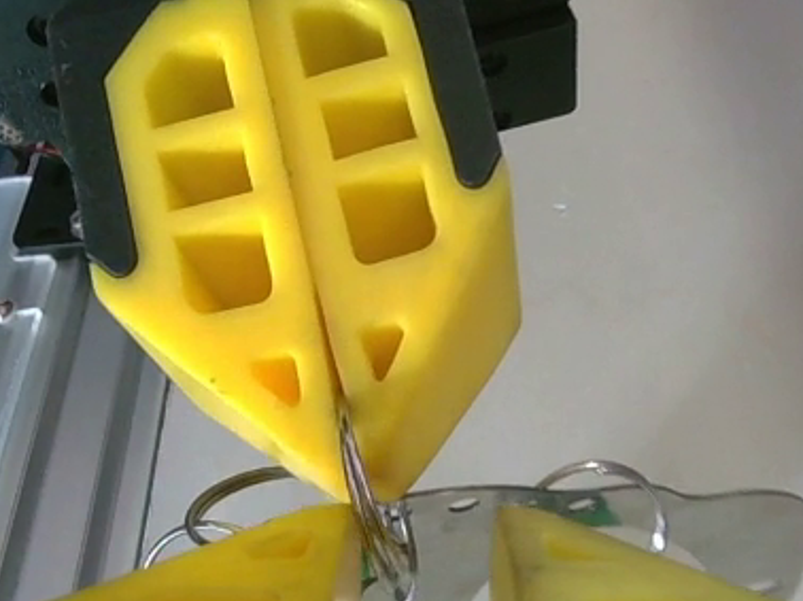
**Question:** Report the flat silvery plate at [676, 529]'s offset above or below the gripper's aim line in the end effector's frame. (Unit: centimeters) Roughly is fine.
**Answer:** It's 14 centimeters down.

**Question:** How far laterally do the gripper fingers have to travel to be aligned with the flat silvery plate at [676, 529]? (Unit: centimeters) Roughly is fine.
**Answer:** That's 8 centimeters right.

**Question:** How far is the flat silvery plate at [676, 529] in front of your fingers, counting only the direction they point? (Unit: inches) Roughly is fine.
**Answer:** Approx. 5 inches.

